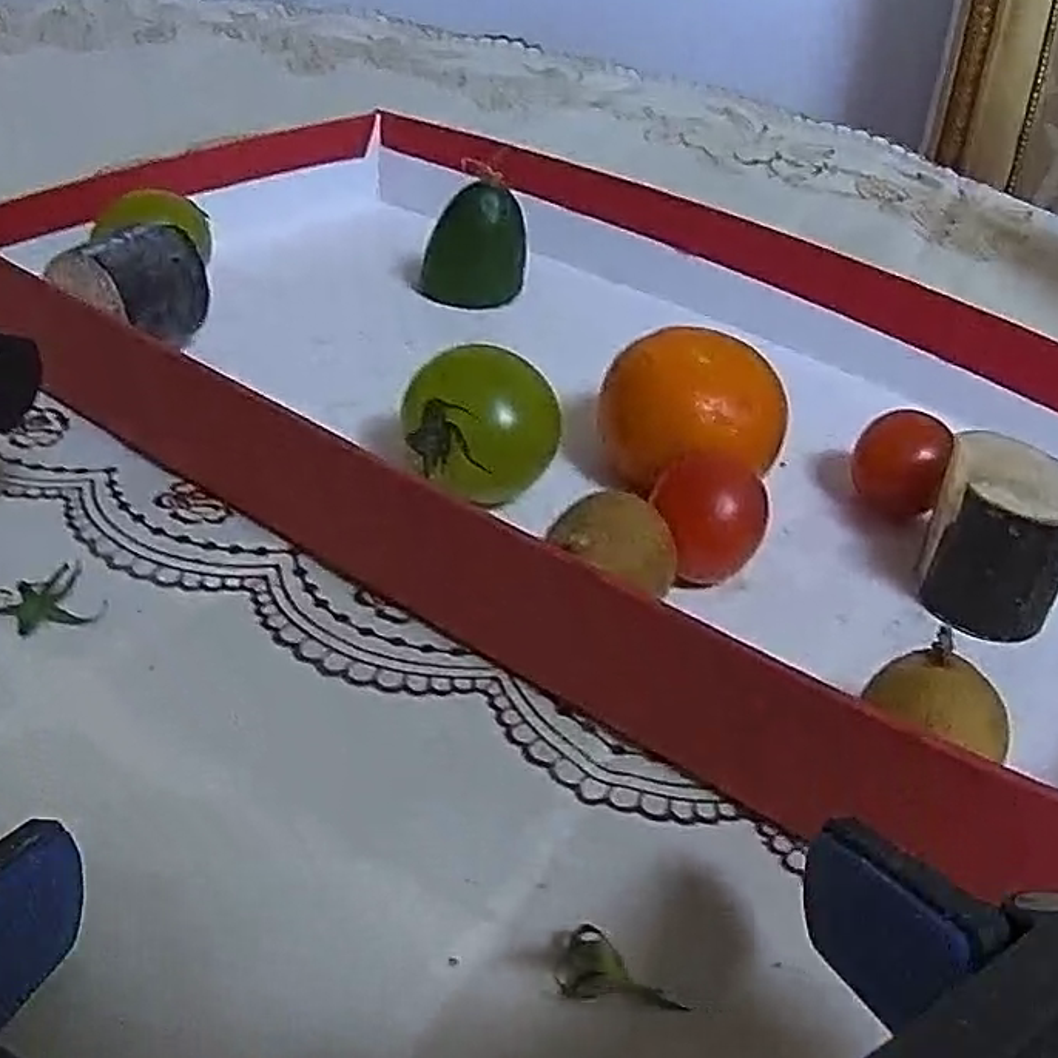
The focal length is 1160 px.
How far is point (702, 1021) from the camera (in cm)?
15.4
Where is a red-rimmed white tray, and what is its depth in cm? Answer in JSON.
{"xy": [736, 680], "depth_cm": 17.3}
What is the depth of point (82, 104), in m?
0.51
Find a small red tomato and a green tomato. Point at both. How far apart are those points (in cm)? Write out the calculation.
Small red tomato: at (710, 498), depth ≈ 23.0 cm
Green tomato: at (478, 415), depth ≈ 23.6 cm
Offset across the image ≈ 5.0 cm
Depth offset = 23.6 - 23.0 = 0.6 cm
Straight-line distance = √(offset across the image² + depth offset²) = √(5.0² + 0.6²) = 5.0 cm
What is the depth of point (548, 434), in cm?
24.2
